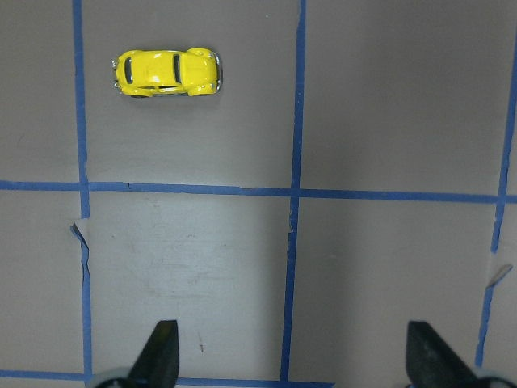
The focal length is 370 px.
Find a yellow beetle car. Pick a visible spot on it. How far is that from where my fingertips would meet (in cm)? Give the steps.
Where the fingertips would meet: at (289, 329), depth ≈ 16.0 cm
Yellow beetle car: at (167, 73), depth ≈ 38.4 cm
Forward = object depth - fingertip depth = 38.4 - 16.0 = 22.4 cm
Right of the fingertips ≈ -10.9 cm
Down from the fingertips ≈ -18.2 cm
Total distance = √(forward² + right² + down²) = √(22.4² + (-10.9)² + (-18.2)²) = 30.9 cm
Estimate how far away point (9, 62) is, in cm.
41.0
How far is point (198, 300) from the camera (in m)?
0.452
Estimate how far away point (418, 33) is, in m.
0.409
